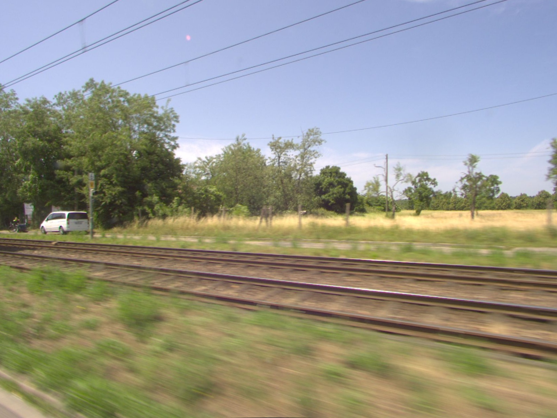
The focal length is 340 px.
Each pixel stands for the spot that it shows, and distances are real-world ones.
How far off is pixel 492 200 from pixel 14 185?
5968 centimetres

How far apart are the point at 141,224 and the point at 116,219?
3.73 metres

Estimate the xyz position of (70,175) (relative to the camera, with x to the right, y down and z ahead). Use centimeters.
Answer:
(-2001, -306, 3246)

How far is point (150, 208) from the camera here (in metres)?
29.1

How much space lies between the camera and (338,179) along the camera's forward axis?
228 ft

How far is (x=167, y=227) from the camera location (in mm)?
25839

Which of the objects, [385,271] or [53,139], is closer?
[385,271]

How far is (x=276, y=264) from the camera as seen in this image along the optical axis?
9.08m

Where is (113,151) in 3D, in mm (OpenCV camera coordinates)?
(-13490, -4485, 27696)

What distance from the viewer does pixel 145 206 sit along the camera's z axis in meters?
28.6

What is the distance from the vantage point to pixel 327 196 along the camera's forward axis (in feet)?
223

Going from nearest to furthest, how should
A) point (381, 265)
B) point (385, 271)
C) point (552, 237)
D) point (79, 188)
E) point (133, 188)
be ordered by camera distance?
point (385, 271), point (381, 265), point (552, 237), point (79, 188), point (133, 188)

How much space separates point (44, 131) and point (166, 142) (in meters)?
13.7

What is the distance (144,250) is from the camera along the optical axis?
1370cm

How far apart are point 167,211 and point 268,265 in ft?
67.2

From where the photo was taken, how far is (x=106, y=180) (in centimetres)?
2870

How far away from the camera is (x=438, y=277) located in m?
7.07

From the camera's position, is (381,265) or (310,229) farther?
(310,229)

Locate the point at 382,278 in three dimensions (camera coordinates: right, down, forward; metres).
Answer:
(2.28, 1.48, 7.56)

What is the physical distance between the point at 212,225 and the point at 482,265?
18.0 metres

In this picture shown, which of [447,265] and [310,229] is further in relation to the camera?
[310,229]

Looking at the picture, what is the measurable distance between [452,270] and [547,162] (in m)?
31.6

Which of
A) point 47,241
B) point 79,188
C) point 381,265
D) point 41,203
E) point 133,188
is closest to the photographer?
point 381,265
